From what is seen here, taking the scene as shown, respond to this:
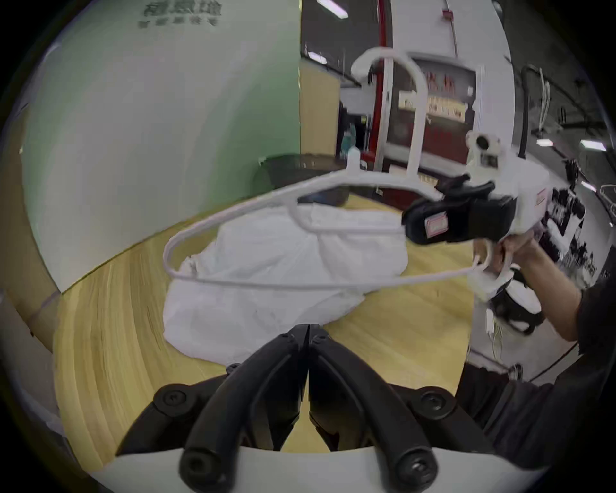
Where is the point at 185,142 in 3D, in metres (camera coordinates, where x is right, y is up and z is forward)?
(-0.381, 0.326, 0.421)

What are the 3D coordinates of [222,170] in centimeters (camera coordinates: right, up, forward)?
(-30.3, 27.3, 56.5)

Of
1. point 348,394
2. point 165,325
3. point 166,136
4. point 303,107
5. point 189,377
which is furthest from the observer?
point 303,107

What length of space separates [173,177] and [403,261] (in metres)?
0.69

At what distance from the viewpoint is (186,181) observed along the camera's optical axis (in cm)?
47.9

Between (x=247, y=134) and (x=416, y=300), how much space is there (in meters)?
0.73

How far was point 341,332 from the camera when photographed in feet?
0.82

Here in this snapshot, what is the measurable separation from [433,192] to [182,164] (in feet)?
2.07

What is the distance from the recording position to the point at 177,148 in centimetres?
40.9

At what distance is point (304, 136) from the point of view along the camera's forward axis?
2.667ft

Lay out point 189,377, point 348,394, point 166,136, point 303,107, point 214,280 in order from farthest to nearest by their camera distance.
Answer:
point 303,107
point 166,136
point 214,280
point 189,377
point 348,394

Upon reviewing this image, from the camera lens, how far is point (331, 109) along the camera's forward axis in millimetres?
899

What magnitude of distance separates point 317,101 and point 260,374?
1106mm

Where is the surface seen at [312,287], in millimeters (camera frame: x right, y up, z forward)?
(7, -68, 299)

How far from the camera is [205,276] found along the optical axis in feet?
1.01

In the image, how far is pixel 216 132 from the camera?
19.07 inches

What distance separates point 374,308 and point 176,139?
680 mm

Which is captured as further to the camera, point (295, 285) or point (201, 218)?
point (201, 218)

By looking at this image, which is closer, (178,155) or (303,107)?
(178,155)

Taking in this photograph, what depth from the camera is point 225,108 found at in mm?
461

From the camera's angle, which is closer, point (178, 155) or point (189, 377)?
point (189, 377)

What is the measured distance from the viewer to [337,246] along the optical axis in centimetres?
40.9
